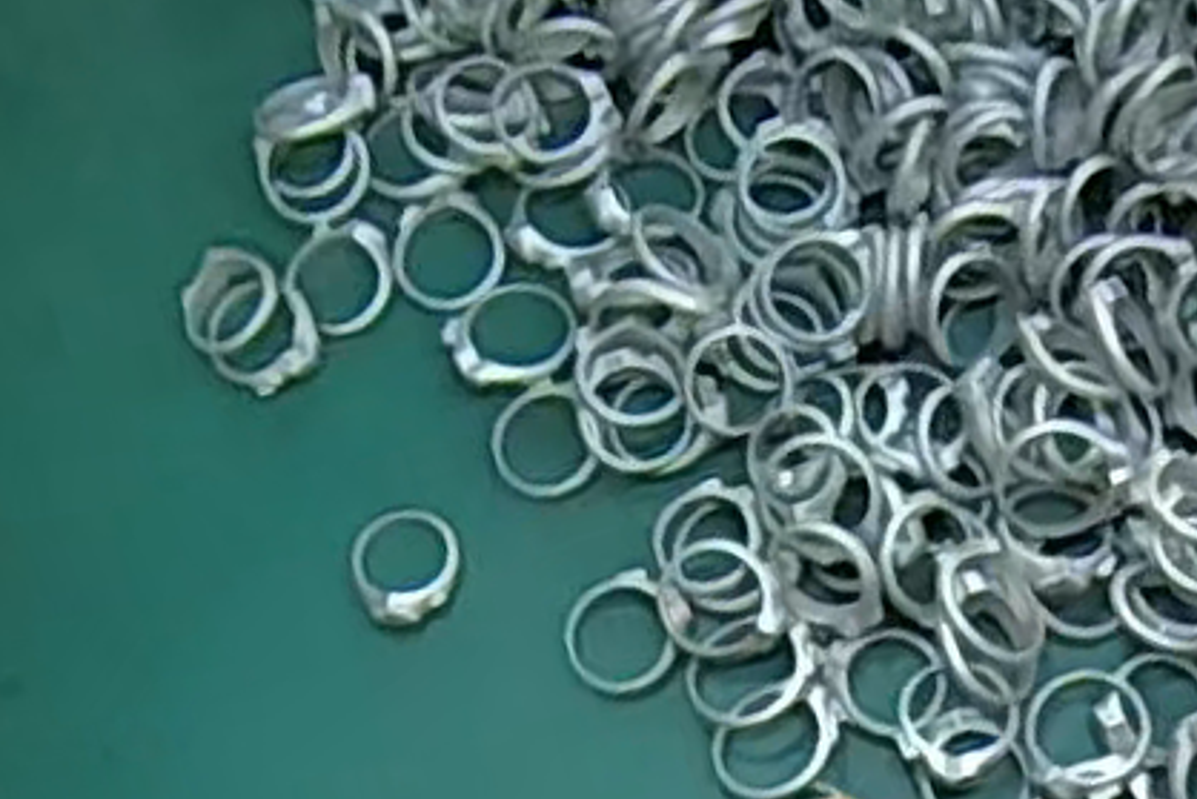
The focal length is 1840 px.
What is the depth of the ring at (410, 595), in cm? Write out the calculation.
Opposite edges: (405, 507), (405, 629)
Physical size: about 2.1 cm
Apparent size = 629 - 507 = 122 px
Distance = focal length * physical size / apparent size = 1840 * 2.1 / 122 = 31.7 cm
